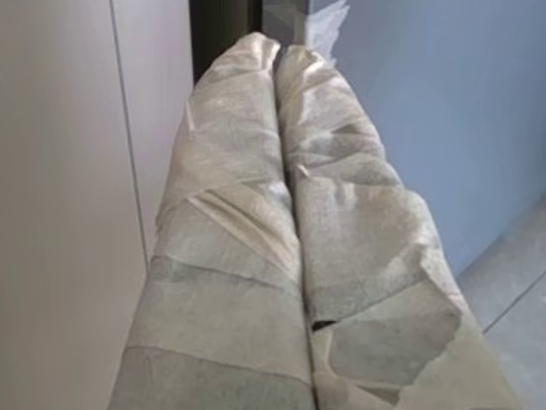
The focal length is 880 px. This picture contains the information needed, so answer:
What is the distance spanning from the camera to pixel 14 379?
76.3 centimetres

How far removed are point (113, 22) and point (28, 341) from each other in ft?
0.985

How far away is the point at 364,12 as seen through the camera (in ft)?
2.129

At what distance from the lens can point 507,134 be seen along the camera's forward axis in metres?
1.055

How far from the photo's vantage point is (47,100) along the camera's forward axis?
0.584 m

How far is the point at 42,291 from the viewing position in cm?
71.5

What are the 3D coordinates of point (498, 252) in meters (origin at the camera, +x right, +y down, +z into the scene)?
(0.317, 0.064, 1.329)

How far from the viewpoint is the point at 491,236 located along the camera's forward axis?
49.36 inches

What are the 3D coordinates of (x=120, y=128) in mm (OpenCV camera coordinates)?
(-118, -59, 662)

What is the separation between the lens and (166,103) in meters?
0.676

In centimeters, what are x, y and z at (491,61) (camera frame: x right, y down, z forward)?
(21.0, -14.4, 88.8)

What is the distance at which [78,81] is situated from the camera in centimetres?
59.6

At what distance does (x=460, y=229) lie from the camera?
112.9 centimetres
